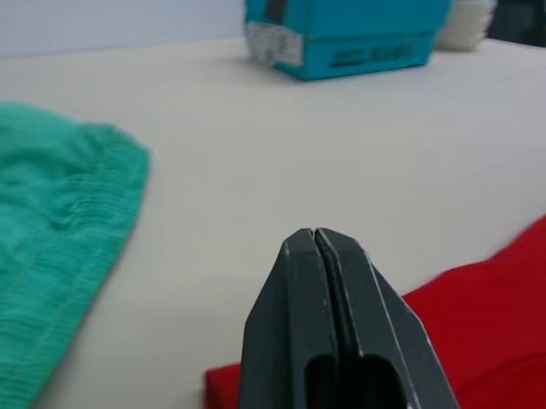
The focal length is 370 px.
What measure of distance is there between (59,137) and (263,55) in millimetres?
299

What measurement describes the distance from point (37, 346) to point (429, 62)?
567 millimetres

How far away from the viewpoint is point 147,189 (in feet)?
0.729

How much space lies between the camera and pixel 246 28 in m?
0.464

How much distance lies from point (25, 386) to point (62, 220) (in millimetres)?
89

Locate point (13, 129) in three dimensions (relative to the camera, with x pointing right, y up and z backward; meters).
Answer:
(-0.158, 0.046, -0.224)

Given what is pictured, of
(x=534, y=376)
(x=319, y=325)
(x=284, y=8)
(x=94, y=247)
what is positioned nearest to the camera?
(x=319, y=325)

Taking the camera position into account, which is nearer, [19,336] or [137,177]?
[19,336]

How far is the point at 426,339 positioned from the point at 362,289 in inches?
0.52

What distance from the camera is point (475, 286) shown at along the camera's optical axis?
0.496ft

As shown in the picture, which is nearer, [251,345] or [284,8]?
[251,345]

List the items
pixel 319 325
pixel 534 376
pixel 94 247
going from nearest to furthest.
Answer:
pixel 319 325 < pixel 534 376 < pixel 94 247

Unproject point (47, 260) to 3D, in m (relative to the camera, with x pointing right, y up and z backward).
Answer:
(-0.094, -0.023, -0.153)

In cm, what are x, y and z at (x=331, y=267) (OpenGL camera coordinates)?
(1.1, -1.2, -7.2)

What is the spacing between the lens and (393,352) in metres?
0.057

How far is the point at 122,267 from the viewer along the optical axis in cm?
16.9

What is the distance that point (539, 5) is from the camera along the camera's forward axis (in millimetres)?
916

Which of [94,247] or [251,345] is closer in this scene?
[251,345]

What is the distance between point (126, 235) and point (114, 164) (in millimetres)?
61

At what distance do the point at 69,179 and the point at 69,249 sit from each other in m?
0.061

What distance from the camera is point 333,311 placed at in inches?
2.55

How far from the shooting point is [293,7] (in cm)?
37.8

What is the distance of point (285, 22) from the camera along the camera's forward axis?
0.397 meters
